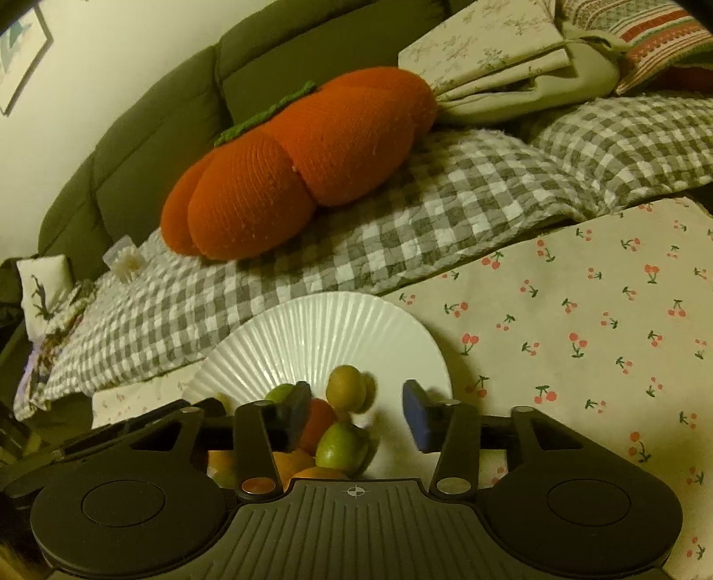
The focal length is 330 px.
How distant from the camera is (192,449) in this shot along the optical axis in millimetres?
66

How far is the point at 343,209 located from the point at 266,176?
89 millimetres

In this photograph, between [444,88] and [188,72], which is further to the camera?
[188,72]

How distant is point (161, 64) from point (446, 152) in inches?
40.52

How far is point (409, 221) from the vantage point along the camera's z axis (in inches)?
11.04

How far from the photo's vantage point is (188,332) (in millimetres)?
338

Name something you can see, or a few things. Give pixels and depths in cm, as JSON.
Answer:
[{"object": "green fruit", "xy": [341, 449], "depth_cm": 16.6}, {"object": "cherry-print cloth", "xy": [579, 321], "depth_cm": 18.4}, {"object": "blurred yellow-green fruit", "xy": [346, 387], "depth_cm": 20.7}]

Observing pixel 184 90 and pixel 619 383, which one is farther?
pixel 184 90

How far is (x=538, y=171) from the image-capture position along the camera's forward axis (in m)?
0.26

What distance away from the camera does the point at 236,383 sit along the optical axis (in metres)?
0.25

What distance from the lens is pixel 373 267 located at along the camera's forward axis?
278 millimetres

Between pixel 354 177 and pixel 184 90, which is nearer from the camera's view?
pixel 354 177

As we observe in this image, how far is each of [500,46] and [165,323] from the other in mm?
549

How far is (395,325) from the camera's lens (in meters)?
0.21

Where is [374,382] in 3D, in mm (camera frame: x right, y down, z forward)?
(11, 47, 207)

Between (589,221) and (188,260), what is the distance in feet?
1.49

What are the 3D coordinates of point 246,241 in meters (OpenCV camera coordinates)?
(-0.099, -0.060, 0.282)

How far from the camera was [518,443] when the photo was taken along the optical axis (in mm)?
70
